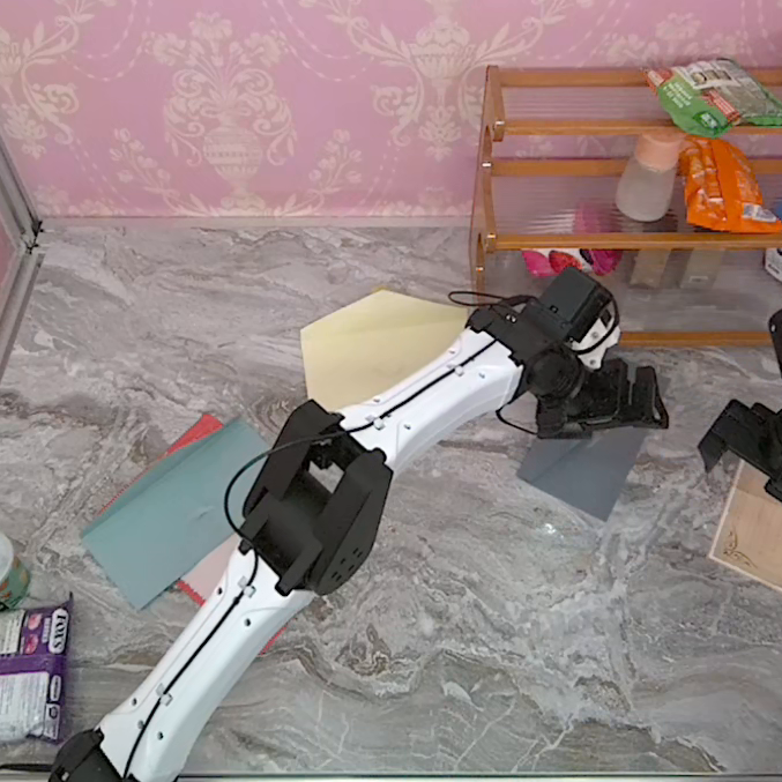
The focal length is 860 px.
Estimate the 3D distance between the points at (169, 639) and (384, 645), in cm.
21.6
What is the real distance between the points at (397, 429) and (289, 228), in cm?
62.5
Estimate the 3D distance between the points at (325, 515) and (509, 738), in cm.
34.7
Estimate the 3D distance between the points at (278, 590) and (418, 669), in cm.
26.8
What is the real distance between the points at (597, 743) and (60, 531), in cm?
59.4
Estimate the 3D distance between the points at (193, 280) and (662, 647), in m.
0.727
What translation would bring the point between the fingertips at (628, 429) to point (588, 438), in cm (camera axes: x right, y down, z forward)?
-4.0, 1.4, 2.2
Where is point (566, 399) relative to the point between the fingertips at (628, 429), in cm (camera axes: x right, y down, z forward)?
-8.9, -4.4, -9.6
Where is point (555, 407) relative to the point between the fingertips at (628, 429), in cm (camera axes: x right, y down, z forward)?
-10.0, -3.5, -9.0
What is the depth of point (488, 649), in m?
0.855
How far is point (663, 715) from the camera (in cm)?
81.8
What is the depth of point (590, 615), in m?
0.880
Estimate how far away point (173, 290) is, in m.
1.152
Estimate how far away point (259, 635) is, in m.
0.660
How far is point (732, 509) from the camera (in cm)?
95.2
